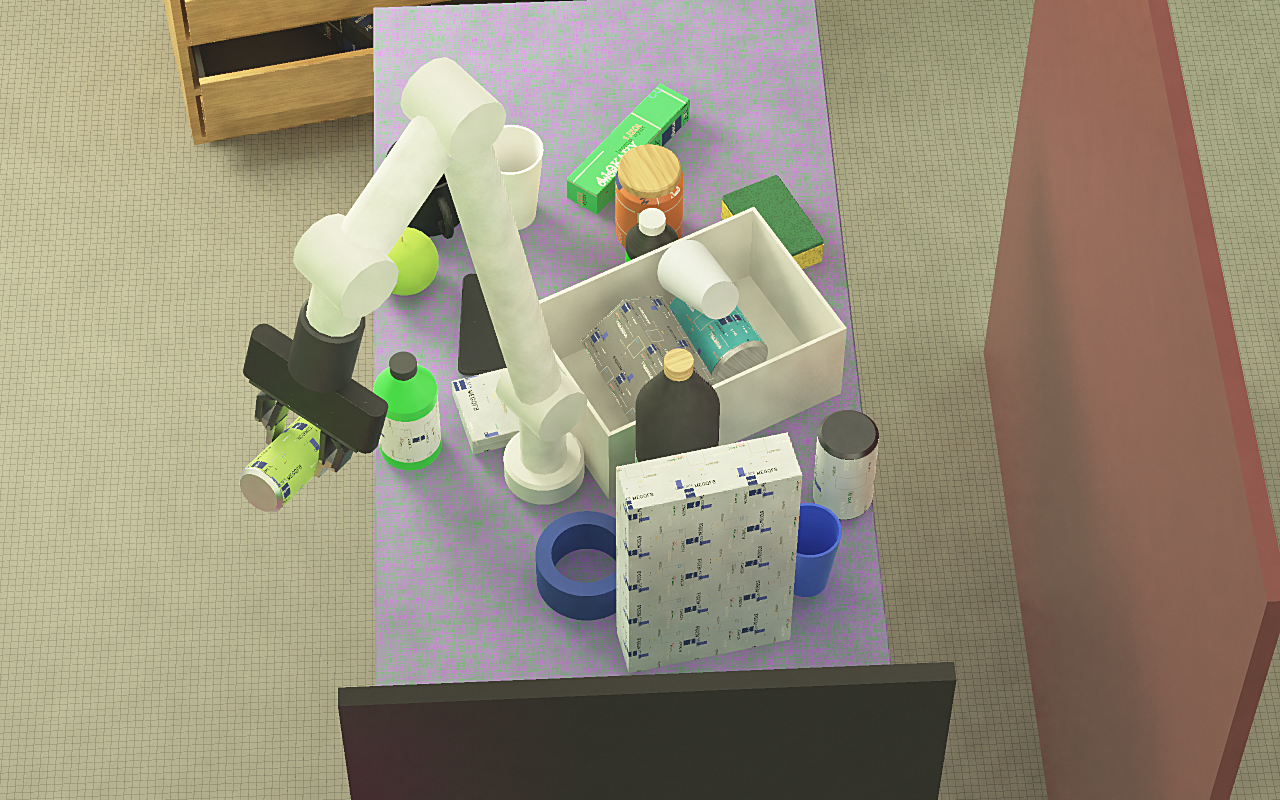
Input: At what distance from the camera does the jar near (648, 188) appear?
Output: 366 cm.
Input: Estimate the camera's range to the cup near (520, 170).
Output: 377 cm.
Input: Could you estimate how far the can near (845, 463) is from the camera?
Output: 344 cm.
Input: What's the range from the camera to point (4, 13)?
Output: 503 cm.
